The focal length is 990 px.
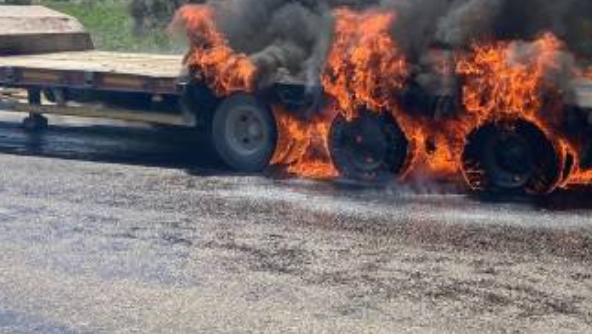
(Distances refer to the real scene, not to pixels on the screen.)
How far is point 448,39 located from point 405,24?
522 millimetres

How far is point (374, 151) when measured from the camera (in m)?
11.4

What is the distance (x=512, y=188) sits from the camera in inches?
412

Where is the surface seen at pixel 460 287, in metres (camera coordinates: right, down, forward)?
(1.19, 0.87, 7.10)

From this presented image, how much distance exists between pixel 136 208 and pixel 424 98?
10.9 feet

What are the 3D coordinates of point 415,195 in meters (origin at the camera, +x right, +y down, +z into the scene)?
(1.28, 0.31, 10.58)

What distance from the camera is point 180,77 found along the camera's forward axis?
41.4 ft

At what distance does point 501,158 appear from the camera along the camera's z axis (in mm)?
10564

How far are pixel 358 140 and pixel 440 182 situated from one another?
111 cm

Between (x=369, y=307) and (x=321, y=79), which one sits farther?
(x=321, y=79)

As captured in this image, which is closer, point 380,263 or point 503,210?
point 380,263

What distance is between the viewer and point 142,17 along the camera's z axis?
32167mm

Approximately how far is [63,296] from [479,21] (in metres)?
5.99

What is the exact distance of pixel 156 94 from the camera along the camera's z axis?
13.2m

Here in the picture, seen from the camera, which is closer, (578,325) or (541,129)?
(578,325)

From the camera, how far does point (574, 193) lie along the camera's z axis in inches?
406

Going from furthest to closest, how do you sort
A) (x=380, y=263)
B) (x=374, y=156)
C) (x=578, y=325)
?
1. (x=374, y=156)
2. (x=380, y=263)
3. (x=578, y=325)

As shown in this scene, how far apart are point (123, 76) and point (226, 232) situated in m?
4.75

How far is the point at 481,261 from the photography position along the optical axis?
7.80m

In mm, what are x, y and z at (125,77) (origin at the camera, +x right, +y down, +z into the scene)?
(-2208, -1167, 13178)

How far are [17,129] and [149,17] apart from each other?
1452 centimetres

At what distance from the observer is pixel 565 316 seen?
20.8ft

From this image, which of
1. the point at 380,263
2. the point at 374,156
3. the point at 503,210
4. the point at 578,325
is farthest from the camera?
the point at 374,156
